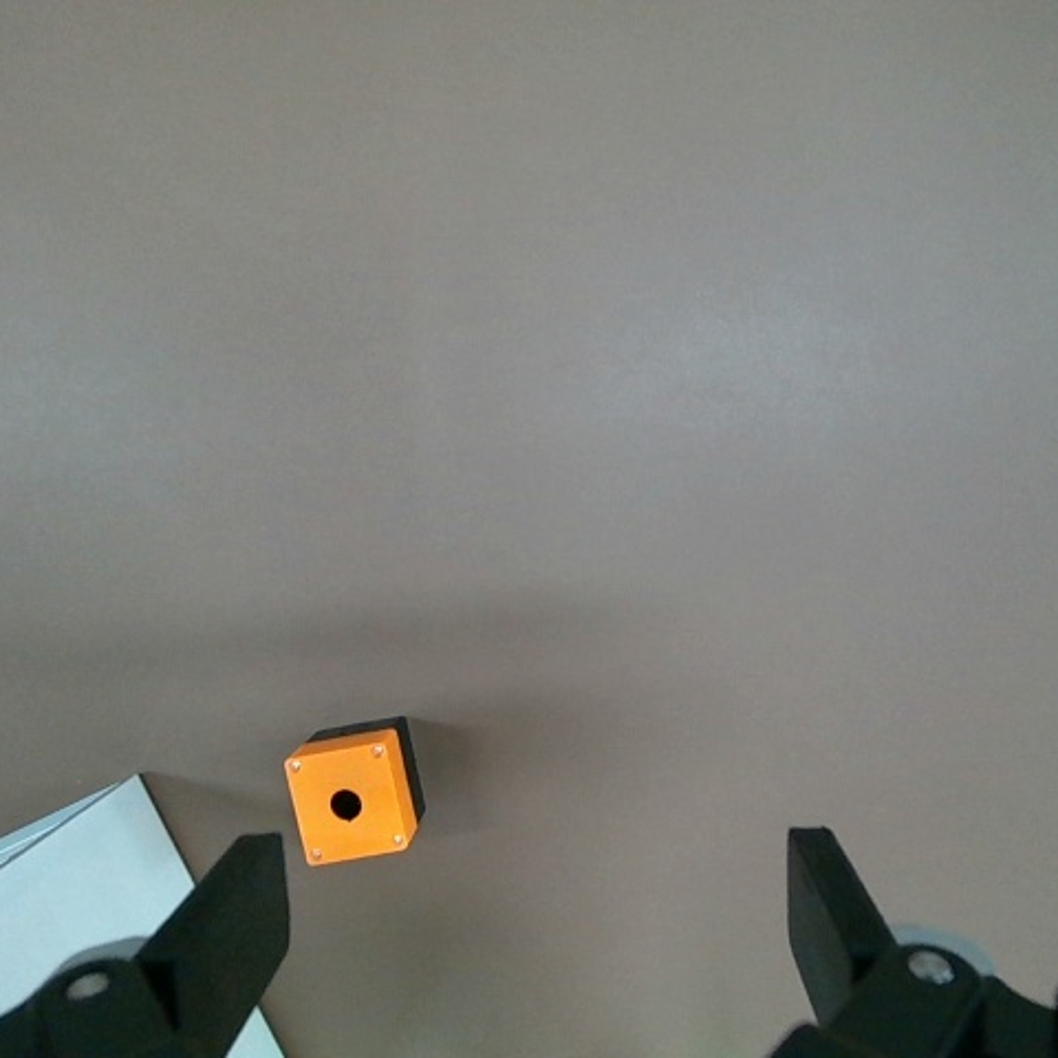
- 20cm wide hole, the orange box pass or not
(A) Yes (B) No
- (A) Yes
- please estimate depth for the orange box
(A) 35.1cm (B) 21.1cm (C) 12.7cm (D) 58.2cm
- (D) 58.2cm
